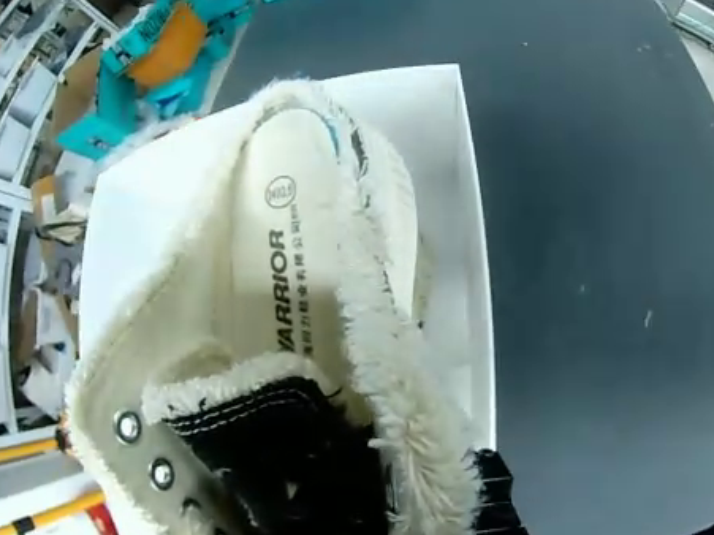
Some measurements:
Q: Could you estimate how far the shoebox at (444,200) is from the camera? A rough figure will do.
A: 27 centimeters.
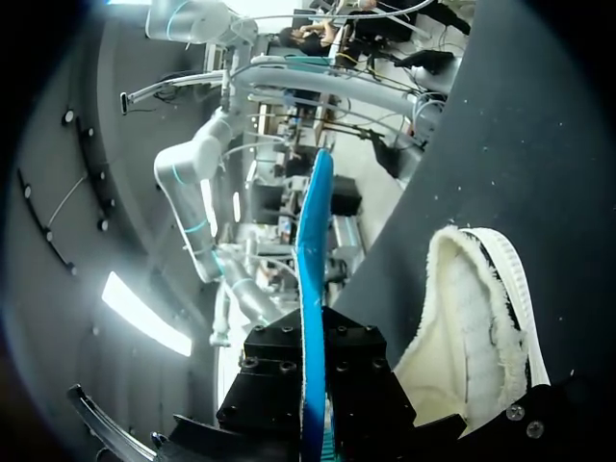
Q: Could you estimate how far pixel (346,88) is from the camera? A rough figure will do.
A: 71 centimeters.
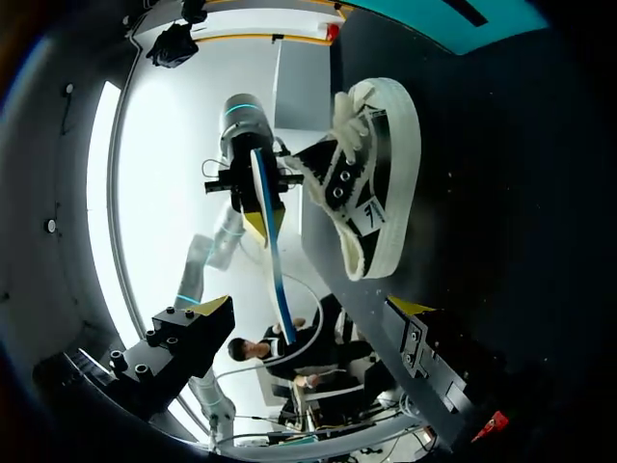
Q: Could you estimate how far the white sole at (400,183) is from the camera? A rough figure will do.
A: 20 centimeters.
